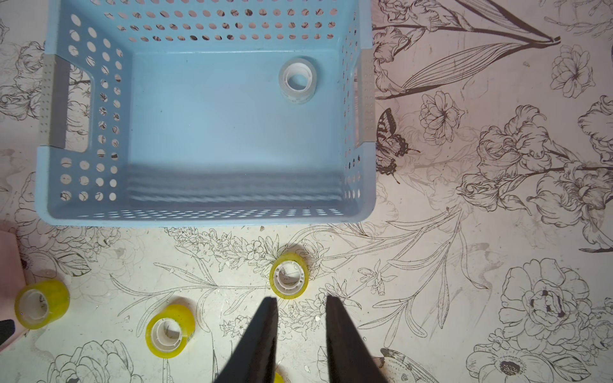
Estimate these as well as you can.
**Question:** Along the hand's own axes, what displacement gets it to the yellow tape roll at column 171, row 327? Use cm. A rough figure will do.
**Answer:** 16 centimeters to the left, 17 centimeters down, 10 centimeters forward

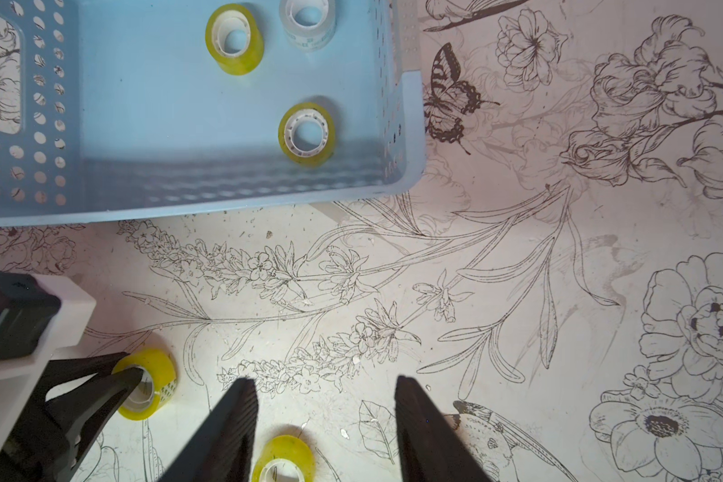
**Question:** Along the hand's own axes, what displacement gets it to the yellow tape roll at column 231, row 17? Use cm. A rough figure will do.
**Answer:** 8 centimeters to the left, 12 centimeters up, 24 centimeters forward

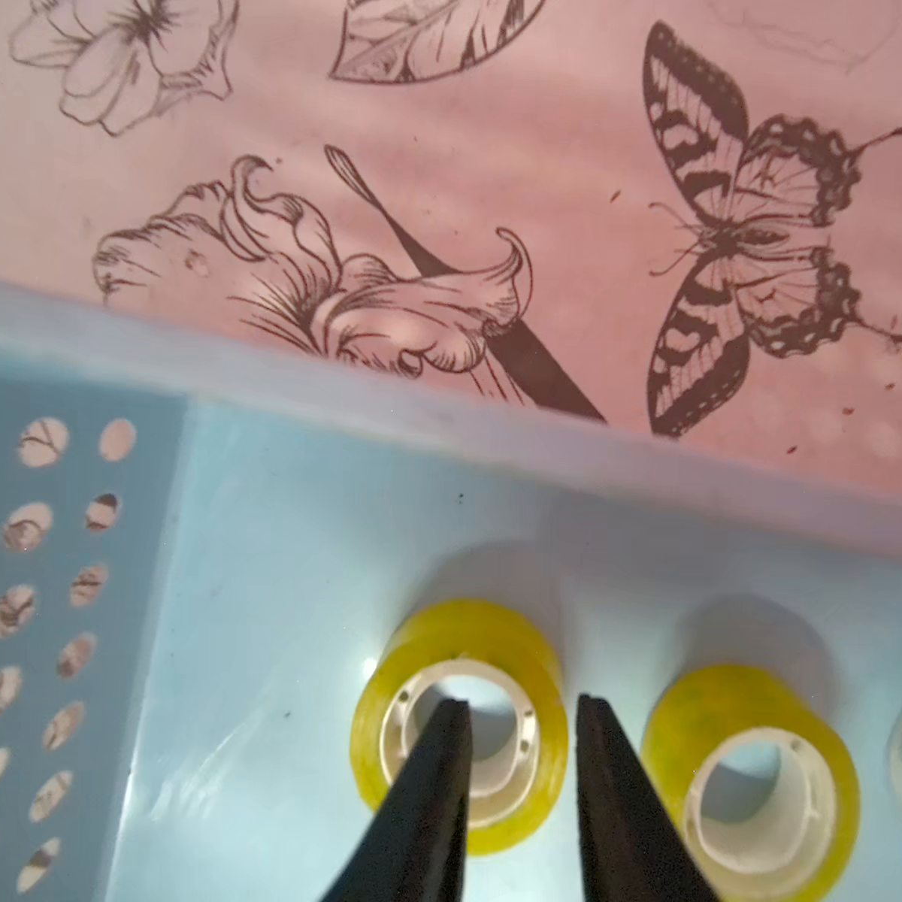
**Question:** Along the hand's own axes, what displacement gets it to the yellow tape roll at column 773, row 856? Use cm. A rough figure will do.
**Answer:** 6 centimeters to the right, 5 centimeters down, 0 centimeters forward

